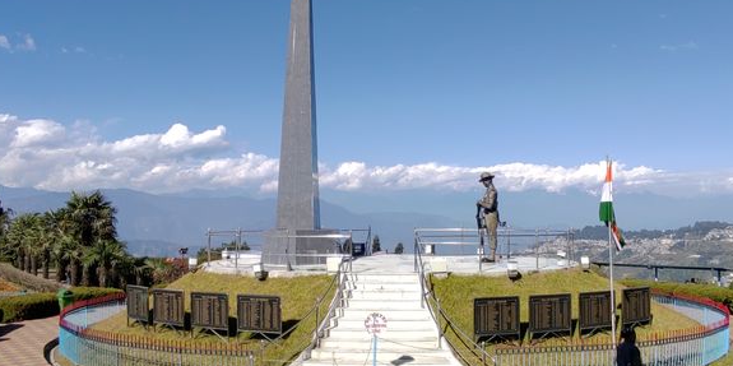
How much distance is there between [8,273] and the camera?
1574 inches

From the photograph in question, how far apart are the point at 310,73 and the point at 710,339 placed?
15.2 m

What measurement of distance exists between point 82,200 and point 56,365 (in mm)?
23846

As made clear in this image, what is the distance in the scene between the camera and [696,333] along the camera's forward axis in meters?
16.2

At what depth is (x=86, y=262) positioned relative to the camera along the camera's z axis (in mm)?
36922

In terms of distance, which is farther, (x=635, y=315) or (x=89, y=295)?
(x=89, y=295)

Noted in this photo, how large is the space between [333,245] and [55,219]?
2447 cm

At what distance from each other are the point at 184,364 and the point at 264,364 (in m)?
1.84

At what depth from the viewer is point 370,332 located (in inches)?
607

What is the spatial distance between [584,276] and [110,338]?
45.6 feet

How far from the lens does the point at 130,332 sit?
1986 cm

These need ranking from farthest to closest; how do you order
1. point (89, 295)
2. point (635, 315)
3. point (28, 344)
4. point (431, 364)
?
point (89, 295)
point (28, 344)
point (635, 315)
point (431, 364)

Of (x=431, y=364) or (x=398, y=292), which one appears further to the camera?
(x=398, y=292)

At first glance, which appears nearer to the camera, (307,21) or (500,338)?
(500,338)

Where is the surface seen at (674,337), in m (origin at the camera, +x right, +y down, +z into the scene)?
(7.54, 3.77, 15.66)

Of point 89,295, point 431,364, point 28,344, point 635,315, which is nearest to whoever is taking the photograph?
point 431,364

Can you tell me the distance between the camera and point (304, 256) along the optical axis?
23111mm

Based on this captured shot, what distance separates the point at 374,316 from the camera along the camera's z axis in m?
14.3

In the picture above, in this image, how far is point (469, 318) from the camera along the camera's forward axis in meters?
17.7

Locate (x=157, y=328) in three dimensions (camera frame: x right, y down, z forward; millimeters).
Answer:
(-6097, 4258, 19384)

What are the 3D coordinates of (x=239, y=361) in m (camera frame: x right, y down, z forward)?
(-2.91, 4.10, 15.11)

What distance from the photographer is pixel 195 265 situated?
23.0m

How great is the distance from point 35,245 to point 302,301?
27482mm
